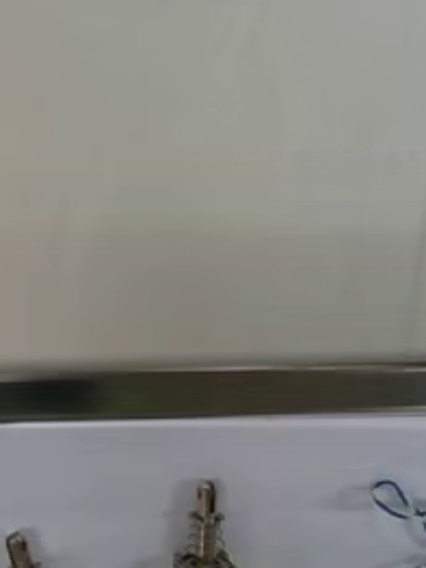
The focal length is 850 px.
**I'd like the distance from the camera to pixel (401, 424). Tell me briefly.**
The camera is 9.7 inches from pixel (401, 424).

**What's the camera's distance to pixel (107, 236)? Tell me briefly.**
The depth is 8.5 inches.

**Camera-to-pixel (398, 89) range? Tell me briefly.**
Looks like 9.2 inches.

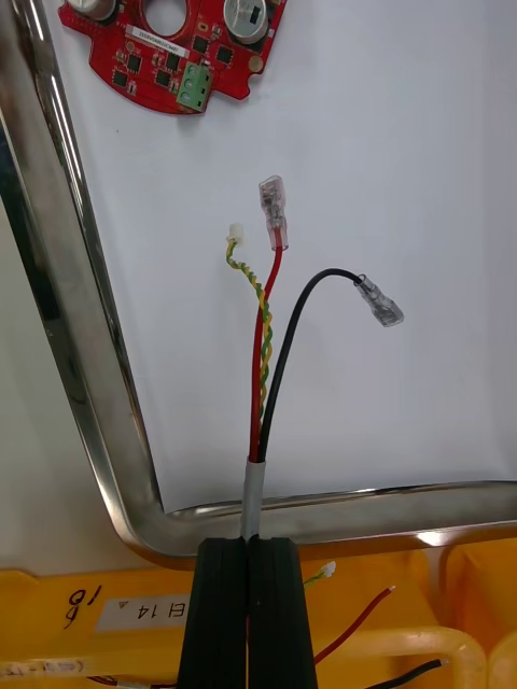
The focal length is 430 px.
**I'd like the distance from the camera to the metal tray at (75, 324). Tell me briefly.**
The camera is 7.8 inches from the metal tray at (75, 324).

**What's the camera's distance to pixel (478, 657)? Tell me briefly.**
The depth is 7.7 inches.

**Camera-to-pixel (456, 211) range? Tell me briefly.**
Looks like 7.8 inches.

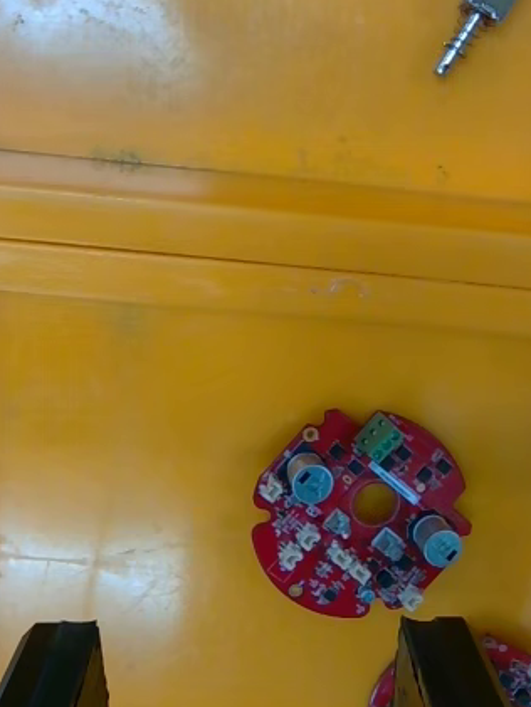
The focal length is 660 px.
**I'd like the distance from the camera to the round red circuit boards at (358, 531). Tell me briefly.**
The camera is 11.0 inches from the round red circuit boards at (358, 531).

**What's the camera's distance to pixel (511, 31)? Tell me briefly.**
The depth is 9.0 inches.

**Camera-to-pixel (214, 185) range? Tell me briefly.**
Looks like 9.2 inches.

